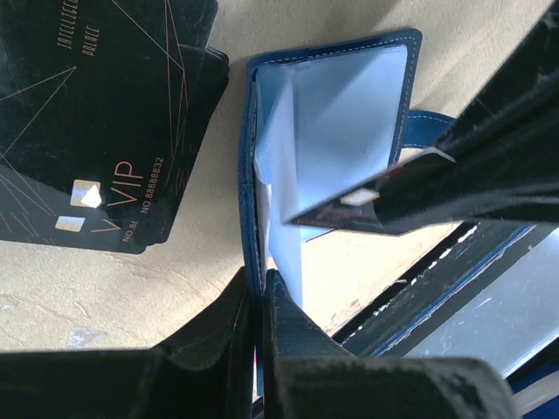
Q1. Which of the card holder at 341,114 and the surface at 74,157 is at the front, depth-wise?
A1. The surface at 74,157.

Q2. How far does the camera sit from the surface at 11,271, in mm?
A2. 150 mm.

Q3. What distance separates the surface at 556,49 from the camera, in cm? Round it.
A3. 8 cm.

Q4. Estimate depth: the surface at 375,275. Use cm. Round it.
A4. 28 cm.

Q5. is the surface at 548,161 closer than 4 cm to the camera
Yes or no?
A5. No.

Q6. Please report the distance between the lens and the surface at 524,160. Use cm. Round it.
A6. 8 cm.

